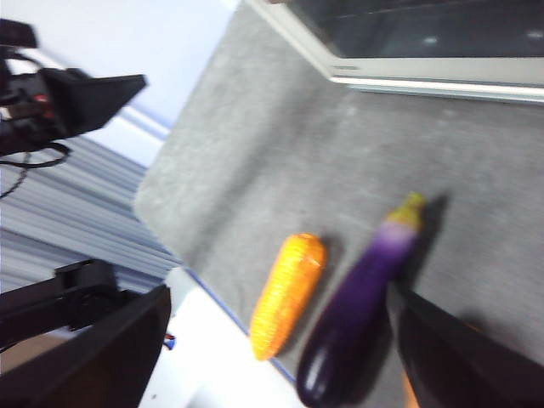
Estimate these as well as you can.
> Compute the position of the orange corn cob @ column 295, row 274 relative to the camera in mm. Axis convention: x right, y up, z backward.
(16, -70, -377)
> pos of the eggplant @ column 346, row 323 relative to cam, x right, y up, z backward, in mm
(56, -100, -318)
